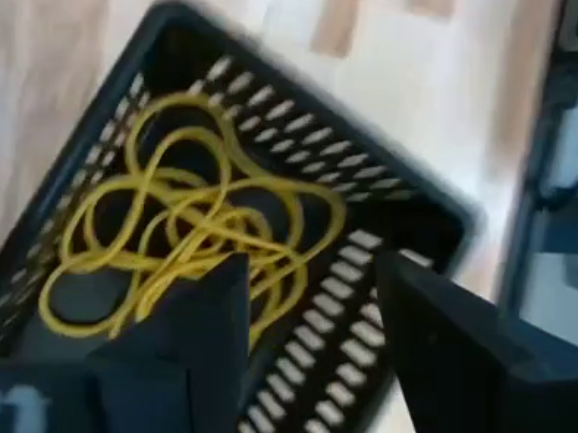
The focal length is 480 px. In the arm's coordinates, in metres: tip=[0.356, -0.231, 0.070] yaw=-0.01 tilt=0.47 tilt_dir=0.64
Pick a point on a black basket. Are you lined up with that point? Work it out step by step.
Black basket: at (320, 376)
Where the gripper would land: (240, 234)
Gap right in the image ≈ 0.021 m
Gap up in the image ≈ -0.046 m
Image right, in the arm's axes = (cos(yaw), sin(yaw)) = (cos(-0.01), sin(-0.01)) = (1.000, -0.010)
Image up, in the arm's axes = (-sin(yaw), cos(yaw)) = (0.010, 1.000)
Move = gap right × image right + gap up × image up = 0.021 × (1.000, -0.010) + (-0.046) × (0.010, 1.000) = (0.021, -0.046) m
Target = tip + move = (0.356, -0.231) + (0.021, -0.046) = (0.377, -0.277) m
Length of the move = √(0.021² + (-0.046)²) = 0.051 m
Lined up (within 0.02 m)? 0.051 ≥ 0.02, so no
